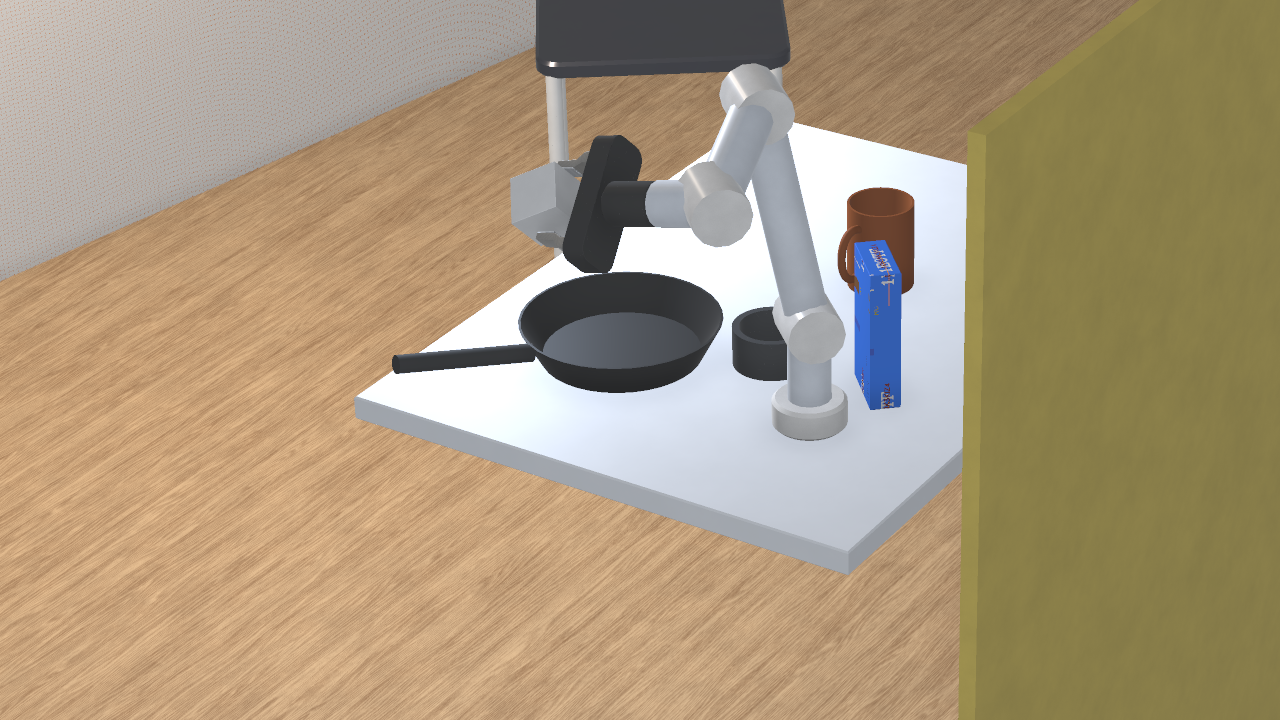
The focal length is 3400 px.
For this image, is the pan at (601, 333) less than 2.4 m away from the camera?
No
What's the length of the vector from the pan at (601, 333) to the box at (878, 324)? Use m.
0.38 m
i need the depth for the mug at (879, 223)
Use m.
4.04 m
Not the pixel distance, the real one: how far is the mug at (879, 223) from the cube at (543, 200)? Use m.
0.59 m
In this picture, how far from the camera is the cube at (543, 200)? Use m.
3.60 m
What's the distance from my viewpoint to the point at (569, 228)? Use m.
3.56 m
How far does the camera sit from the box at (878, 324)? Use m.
3.80 m
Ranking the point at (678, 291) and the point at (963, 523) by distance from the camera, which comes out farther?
The point at (678, 291)
